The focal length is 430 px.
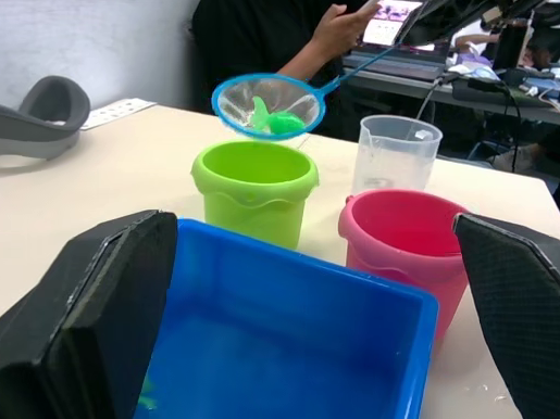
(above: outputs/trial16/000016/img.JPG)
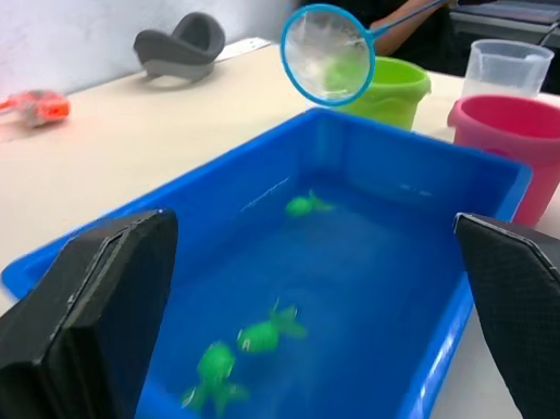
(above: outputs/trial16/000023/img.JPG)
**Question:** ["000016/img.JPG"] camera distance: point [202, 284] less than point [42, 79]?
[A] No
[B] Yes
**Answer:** [B]

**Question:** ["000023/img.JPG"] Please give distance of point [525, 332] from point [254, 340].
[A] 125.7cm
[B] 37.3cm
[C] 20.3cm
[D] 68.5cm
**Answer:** [C]

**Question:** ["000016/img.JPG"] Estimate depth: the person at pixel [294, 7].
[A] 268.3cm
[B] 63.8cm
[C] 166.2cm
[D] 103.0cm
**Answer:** [D]

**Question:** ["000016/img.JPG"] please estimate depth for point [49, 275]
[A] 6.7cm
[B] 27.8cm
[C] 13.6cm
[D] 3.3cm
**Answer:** [A]

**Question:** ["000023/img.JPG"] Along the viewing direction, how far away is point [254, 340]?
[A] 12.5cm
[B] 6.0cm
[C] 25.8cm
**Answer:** [C]

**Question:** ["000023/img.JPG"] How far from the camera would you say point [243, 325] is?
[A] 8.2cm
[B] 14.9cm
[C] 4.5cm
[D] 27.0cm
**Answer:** [D]

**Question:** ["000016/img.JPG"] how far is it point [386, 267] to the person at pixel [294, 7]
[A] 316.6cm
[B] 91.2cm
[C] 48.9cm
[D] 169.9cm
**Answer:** [B]

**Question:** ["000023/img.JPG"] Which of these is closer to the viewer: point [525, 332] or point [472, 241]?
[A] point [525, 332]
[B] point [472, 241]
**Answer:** [A]

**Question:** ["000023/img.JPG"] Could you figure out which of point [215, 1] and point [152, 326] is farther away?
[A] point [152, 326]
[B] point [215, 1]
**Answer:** [B]

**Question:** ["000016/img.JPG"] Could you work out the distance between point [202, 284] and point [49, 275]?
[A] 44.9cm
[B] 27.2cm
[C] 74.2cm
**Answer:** [B]

